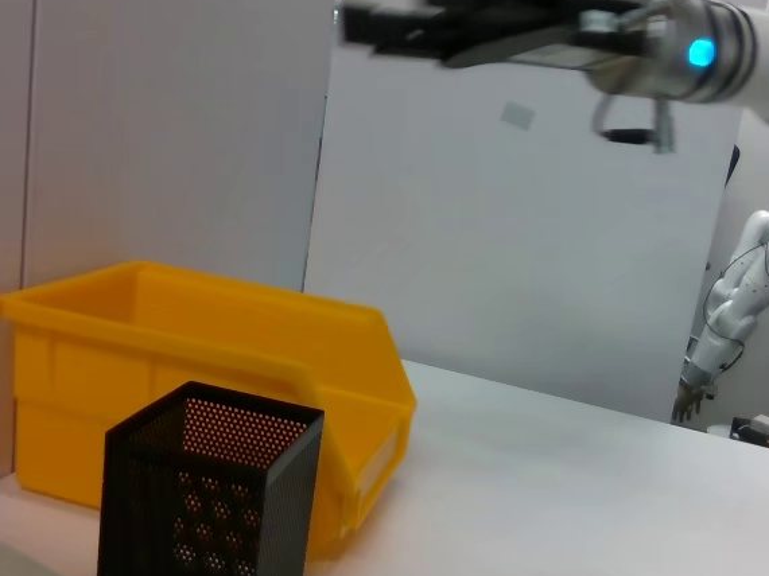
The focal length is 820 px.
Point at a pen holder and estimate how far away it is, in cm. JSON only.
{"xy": [209, 512], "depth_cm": 33.3}
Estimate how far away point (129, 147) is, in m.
0.549
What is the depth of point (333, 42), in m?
0.812
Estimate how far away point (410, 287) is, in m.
0.845
